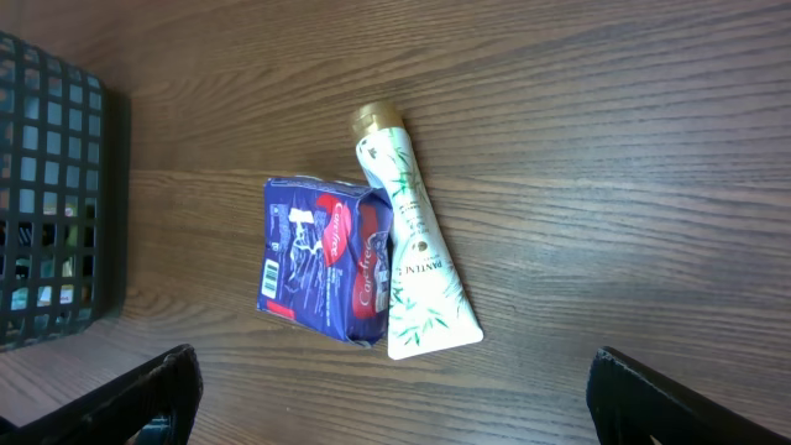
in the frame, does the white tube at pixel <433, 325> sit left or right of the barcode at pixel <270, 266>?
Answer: right
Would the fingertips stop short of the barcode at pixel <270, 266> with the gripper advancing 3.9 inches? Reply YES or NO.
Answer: YES
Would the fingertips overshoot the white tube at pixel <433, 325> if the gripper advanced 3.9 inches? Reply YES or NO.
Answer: NO
